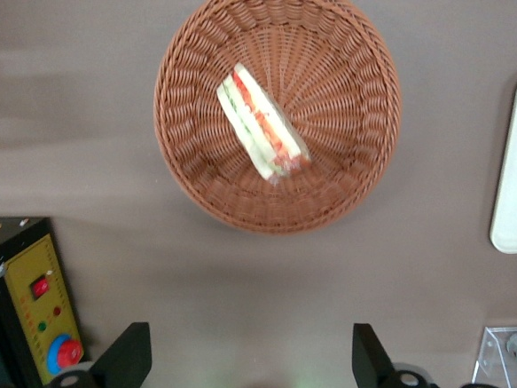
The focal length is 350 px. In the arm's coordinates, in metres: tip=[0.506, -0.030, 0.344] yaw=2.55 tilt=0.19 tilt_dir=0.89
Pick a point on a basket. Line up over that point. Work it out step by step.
Basket: pixel (348, 178)
Spot straight below the gripper: (273, 171)
Offset right in the image ≈ 0.100 m
Offset up in the image ≈ -0.002 m
Image right, in the arm's axes = (cos(yaw), sin(yaw)) = (cos(2.55), sin(2.55)) = (-0.830, 0.558)
Image up, in the arm's axes = (-sin(yaw), cos(yaw)) = (-0.558, -0.830)
Move = offset right · image right + offset up · image up = 0.100 · (-0.830, 0.558) + (-0.002) · (-0.558, -0.830) = (-0.082, 0.057) m
Target = tip + move = (0.506, -0.030) + (-0.082, 0.057) = (0.424, 0.027) m
Length of the move = √((-0.082)² + 0.057²) = 0.100 m
Lined up before the move (within 0.02 m)? 0.100 ≥ 0.02, so no
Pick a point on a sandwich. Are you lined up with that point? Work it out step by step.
Sandwich: pixel (261, 125)
Spot straight below the gripper: (273, 171)
Offset right in the image ≈ -0.010 m
Offset up in the image ≈ 0.072 m
Image right, in the arm's axes = (cos(yaw), sin(yaw)) = (cos(2.55), sin(2.55)) = (-0.830, 0.558)
Image up, in the arm's axes = (-sin(yaw), cos(yaw)) = (-0.558, -0.830)
Move = offset right · image right + offset up · image up = -0.010 · (-0.830, 0.558) + 0.072 · (-0.558, -0.830) = (-0.032, -0.065) m
Target = tip + move = (0.506, -0.030) + (-0.032, -0.065) = (0.474, -0.095) m
Length of the move = √((-0.032)² + (-0.065)²) = 0.072 m
Lined up (within 0.02 m)? 0.072 ≥ 0.02, so no
